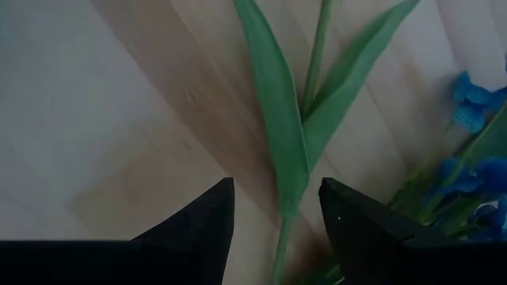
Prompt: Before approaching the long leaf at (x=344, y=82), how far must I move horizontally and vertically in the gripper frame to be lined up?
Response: right by 0.031 meters, up by 0.040 meters

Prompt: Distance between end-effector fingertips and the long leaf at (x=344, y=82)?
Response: 0.058 meters

